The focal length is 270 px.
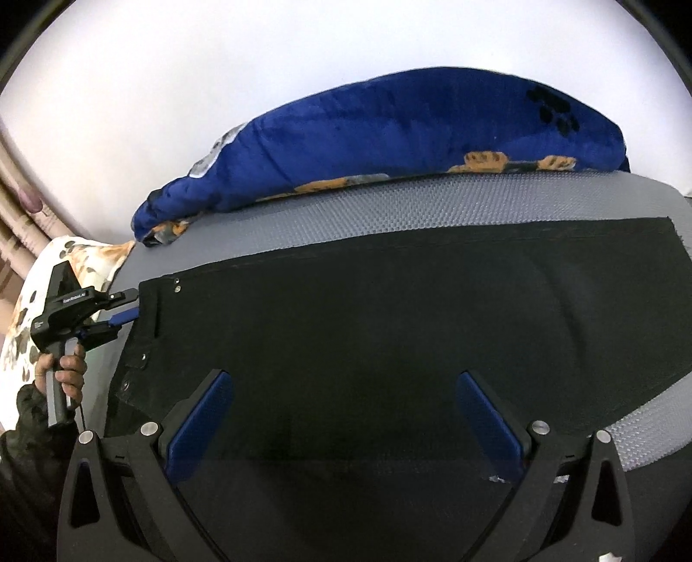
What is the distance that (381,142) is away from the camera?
0.766 ft

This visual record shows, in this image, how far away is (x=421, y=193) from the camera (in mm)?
264

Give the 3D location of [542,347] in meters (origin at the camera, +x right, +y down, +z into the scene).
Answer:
(0.139, 0.038, 0.146)

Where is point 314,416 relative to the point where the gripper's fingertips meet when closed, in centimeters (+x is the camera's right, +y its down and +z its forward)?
(-2.1, 4.8, 4.0)

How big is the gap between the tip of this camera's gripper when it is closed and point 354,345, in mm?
63

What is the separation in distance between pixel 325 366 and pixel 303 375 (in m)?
0.018

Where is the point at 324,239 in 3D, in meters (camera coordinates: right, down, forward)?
(-0.019, -0.055, 0.268)

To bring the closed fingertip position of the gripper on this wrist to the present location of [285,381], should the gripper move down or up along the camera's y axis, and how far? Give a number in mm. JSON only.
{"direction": "down", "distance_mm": 29}

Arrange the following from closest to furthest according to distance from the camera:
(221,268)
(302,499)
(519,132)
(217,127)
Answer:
(302,499), (519,132), (221,268), (217,127)

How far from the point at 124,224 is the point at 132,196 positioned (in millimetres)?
142

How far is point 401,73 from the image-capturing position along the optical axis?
0.210 metres

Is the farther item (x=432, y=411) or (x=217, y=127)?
(x=217, y=127)

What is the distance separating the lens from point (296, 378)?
18.9cm

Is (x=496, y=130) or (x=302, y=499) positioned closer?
(x=302, y=499)

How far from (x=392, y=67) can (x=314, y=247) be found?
0.823 feet

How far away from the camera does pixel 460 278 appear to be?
0.641 feet

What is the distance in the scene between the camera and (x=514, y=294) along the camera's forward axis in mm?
173

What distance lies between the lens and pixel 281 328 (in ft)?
0.718

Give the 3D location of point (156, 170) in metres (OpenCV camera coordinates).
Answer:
(-0.379, -0.249, 0.399)

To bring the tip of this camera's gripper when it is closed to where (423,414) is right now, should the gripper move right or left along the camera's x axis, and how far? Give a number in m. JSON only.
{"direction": "right", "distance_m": 0.049}

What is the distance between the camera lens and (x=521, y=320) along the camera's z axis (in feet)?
0.532

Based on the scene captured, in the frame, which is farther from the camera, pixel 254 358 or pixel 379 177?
pixel 379 177

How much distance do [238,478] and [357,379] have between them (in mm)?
122

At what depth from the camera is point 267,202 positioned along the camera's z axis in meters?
0.345

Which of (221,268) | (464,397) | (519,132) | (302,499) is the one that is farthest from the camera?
(221,268)

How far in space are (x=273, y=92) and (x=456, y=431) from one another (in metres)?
0.424

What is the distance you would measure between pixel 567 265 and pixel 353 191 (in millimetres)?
244
